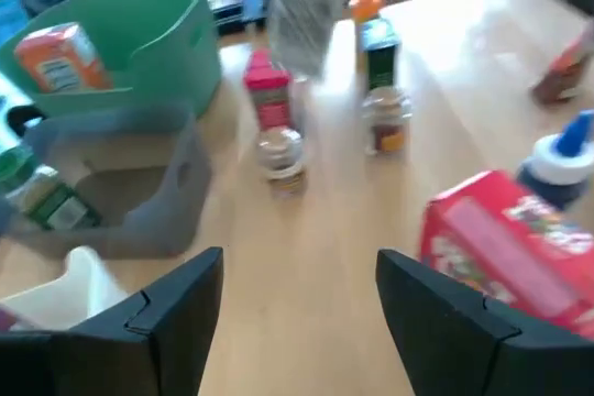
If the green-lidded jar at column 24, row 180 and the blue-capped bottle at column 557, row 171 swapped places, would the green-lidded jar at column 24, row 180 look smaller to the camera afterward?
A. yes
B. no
B.
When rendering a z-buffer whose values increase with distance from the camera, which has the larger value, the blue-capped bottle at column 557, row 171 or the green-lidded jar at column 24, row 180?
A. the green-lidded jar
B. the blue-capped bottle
A.
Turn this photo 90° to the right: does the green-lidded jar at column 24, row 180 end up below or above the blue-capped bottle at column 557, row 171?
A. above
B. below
A.
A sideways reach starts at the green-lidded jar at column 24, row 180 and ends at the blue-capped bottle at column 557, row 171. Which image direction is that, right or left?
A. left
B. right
B.
